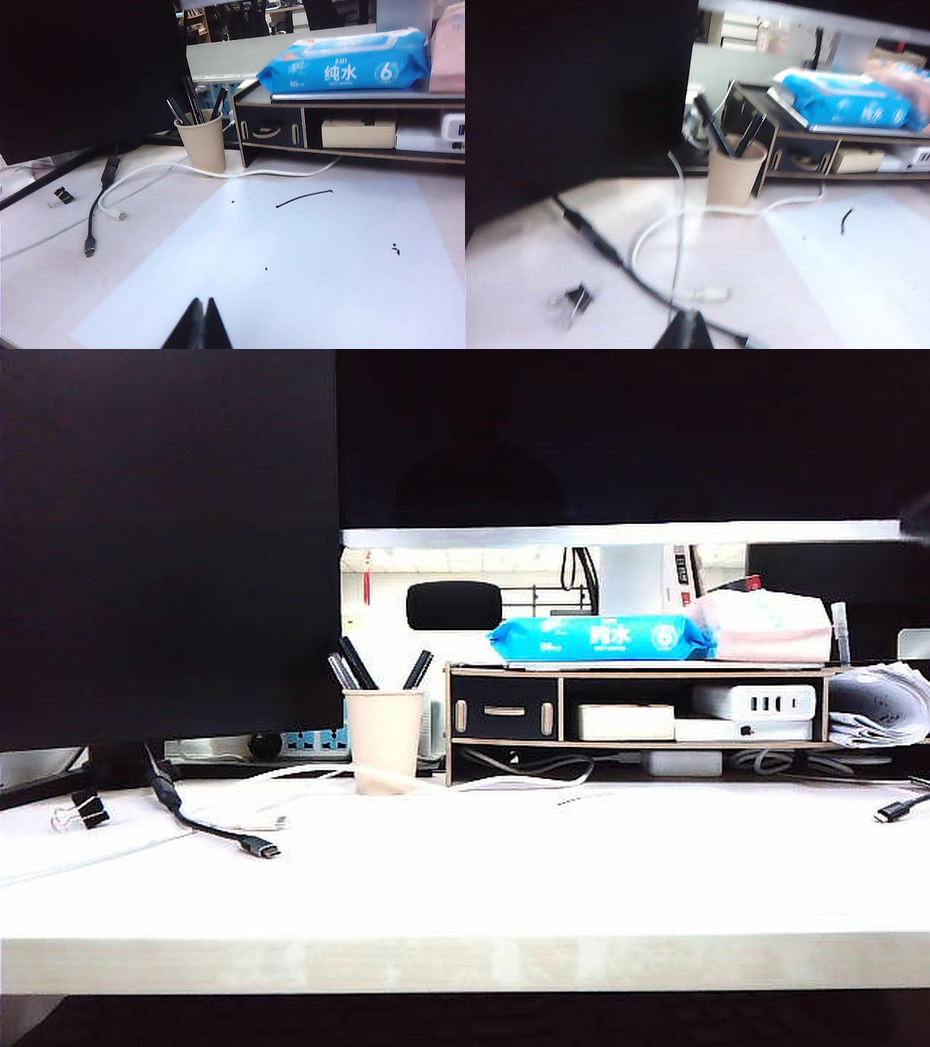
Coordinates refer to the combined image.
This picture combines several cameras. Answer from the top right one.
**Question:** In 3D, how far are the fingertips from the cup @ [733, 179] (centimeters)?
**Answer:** 35.4

